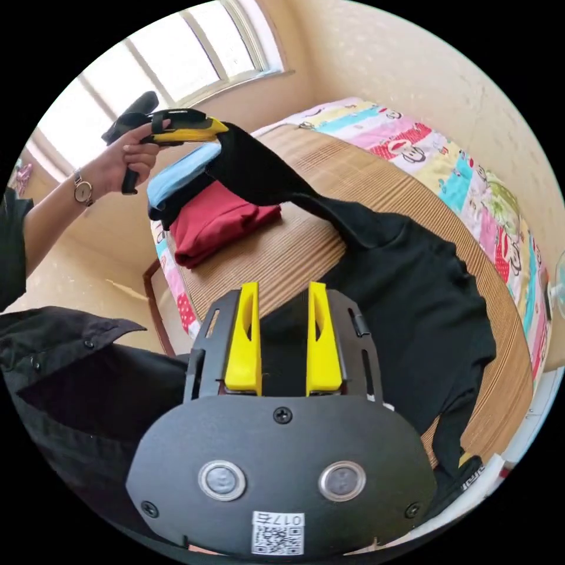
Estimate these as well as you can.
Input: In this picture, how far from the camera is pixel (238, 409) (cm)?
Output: ~4.5 centimeters
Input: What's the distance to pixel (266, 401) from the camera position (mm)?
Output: ~47 millimeters
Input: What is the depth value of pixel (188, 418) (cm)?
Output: ~4.1 centimeters
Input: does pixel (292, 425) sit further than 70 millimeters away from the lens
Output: Nope
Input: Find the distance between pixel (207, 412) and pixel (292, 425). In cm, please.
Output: ~2.8 centimeters
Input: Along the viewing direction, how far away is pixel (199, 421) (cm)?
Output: ~4.0 centimeters
